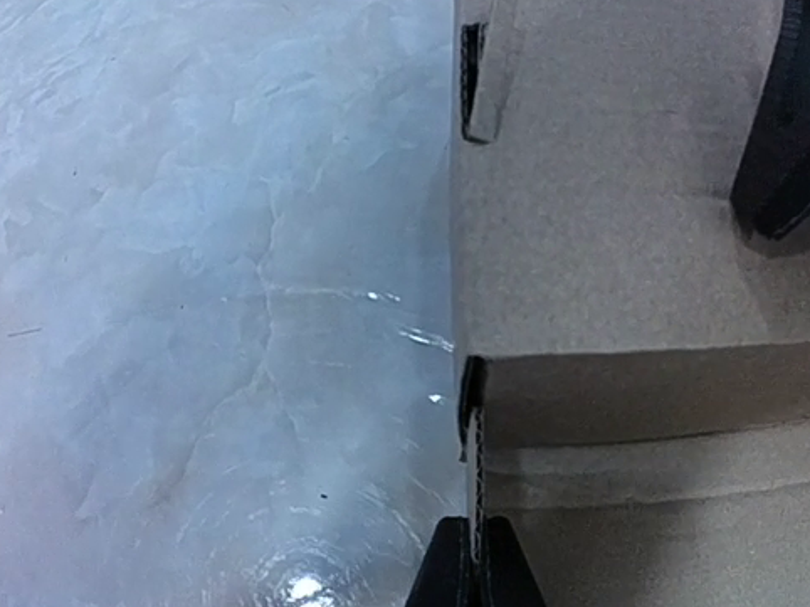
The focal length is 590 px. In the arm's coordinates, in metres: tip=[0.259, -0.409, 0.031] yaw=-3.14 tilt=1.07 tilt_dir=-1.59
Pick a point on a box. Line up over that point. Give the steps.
Box: at (676, 377)
Spot straight below the gripper: (468, 551)
Gap right in the image ≈ 0.034 m
Gap up in the image ≈ 0.022 m
Image right, in the arm's axes = (cos(yaw), sin(yaw)) = (cos(-3.14), sin(-3.14)) = (-1.000, -0.002)
Image up, in the arm's axes = (-sin(yaw), cos(yaw)) = (0.002, -1.000)
Move = gap right × image right + gap up × image up = 0.034 × (-1.000, -0.002) + 0.022 × (0.002, -1.000) = (-0.034, -0.022) m
New position = tip + move = (0.259, -0.409) + (-0.034, -0.022) = (0.225, -0.431) m
Length of the move = √((-0.034)² + (-0.022)²) = 0.040 m
Lined up already (within 0.02 m)? 0.040 ≥ 0.02, so no
